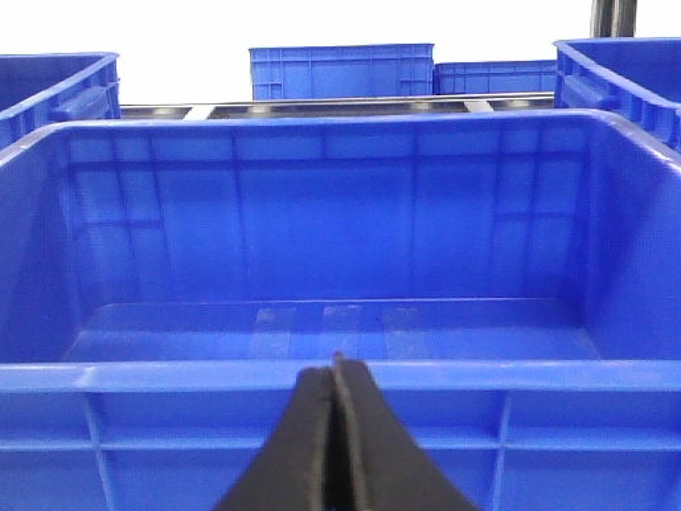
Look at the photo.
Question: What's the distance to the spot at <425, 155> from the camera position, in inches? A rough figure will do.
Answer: 20 in

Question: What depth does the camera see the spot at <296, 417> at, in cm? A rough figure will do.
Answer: 9 cm

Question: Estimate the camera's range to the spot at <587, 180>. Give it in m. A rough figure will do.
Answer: 0.50 m

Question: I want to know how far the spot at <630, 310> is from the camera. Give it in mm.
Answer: 436 mm

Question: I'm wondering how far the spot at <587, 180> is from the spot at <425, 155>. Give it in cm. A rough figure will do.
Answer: 12 cm

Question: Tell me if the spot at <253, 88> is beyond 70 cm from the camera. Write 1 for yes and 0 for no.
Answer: 1

